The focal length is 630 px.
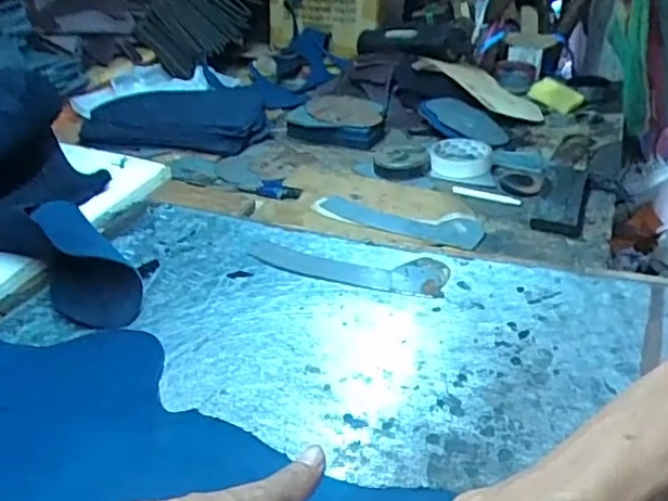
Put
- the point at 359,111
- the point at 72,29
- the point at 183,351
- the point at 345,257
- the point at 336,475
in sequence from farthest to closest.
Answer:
the point at 72,29, the point at 359,111, the point at 345,257, the point at 183,351, the point at 336,475

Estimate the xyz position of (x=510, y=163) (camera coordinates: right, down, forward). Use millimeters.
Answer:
(256, -127, 911)

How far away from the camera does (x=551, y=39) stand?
1215mm

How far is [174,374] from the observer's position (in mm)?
542

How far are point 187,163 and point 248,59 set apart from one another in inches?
17.04

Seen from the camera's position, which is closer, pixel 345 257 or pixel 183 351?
pixel 183 351

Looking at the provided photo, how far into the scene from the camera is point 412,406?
492 millimetres

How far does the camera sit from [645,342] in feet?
1.699

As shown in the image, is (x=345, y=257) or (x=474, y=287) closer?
(x=474, y=287)

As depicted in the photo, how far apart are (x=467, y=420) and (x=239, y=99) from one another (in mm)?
819

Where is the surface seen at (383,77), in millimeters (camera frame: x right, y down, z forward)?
(88, -309, 1121)

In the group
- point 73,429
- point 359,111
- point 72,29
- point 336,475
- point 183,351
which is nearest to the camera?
point 336,475

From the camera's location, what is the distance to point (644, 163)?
1130 millimetres

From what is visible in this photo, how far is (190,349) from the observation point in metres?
0.569

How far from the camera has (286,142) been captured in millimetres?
1004

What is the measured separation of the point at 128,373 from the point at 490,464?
31.5cm

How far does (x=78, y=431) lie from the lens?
49.5 cm

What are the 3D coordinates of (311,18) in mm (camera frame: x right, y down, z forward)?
(-46, -476, 1290)

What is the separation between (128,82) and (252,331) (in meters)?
0.750

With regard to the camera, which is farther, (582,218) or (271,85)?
(271,85)

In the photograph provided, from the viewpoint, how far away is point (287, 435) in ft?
1.563

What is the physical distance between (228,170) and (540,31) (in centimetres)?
69.3

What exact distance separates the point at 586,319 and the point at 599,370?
6.1 cm
